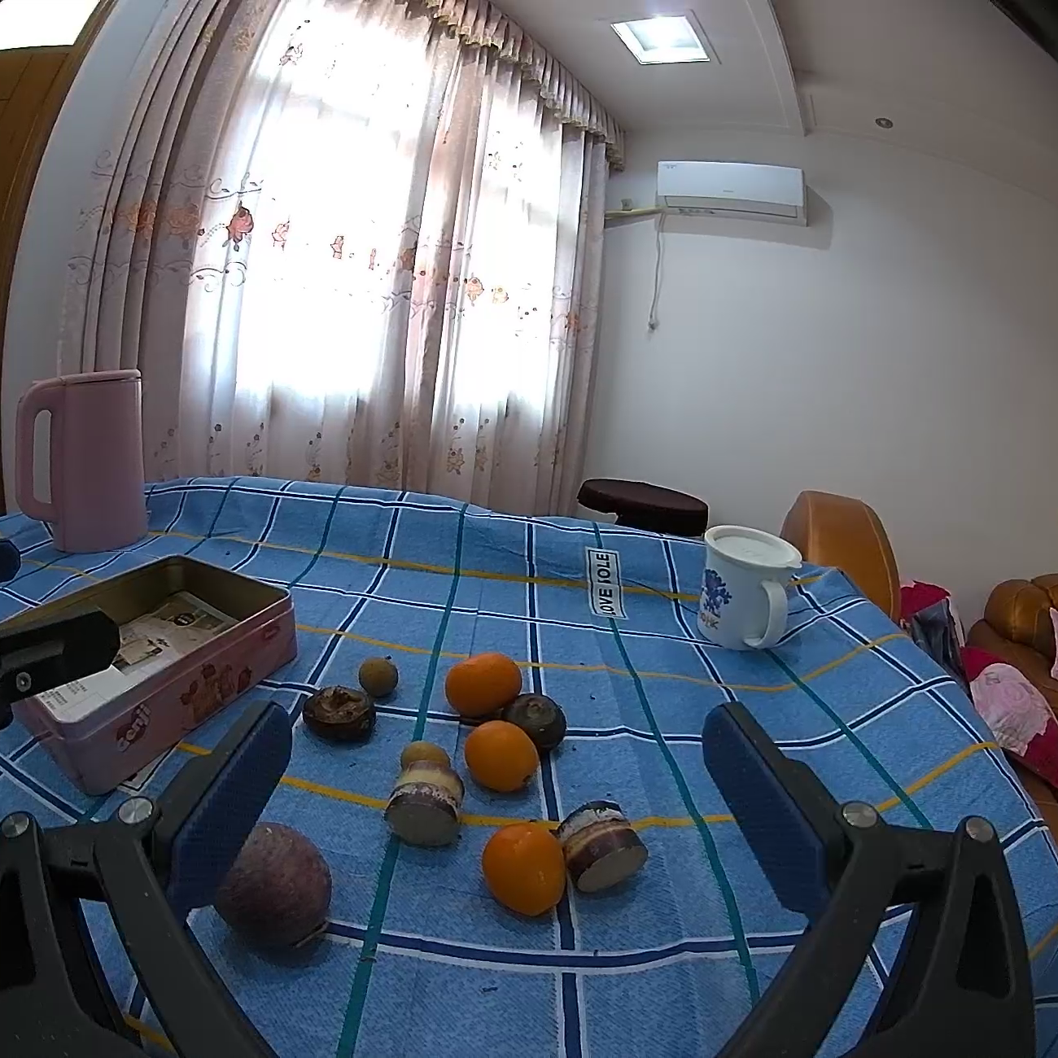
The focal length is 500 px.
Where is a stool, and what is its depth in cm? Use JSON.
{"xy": [640, 504], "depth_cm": 205.0}
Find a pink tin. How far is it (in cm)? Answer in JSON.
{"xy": [102, 732], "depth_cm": 17.9}
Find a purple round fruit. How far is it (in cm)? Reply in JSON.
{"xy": [274, 894], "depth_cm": 13.0}
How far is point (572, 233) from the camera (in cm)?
203.6
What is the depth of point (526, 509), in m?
2.35
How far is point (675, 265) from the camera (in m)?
2.20
